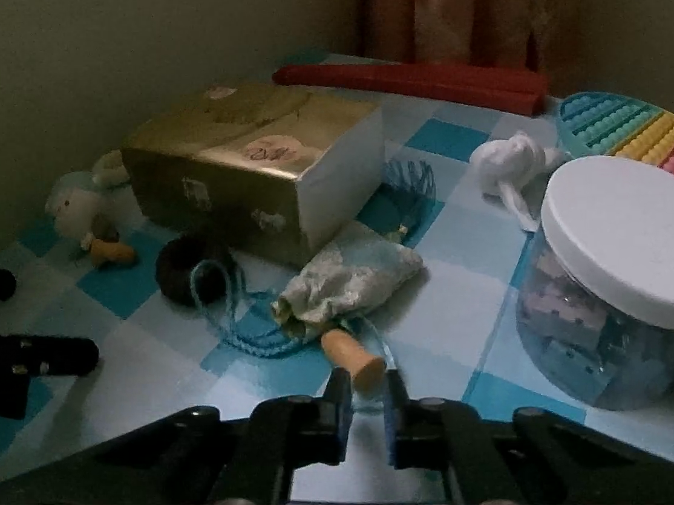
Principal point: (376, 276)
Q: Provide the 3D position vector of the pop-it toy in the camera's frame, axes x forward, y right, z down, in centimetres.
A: (35.6, 26.2, -13.4)
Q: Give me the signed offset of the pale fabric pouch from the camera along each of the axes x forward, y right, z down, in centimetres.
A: (20.9, -0.8, 0.3)
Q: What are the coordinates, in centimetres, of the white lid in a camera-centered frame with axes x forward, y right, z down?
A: (13.7, 9.4, 0.1)
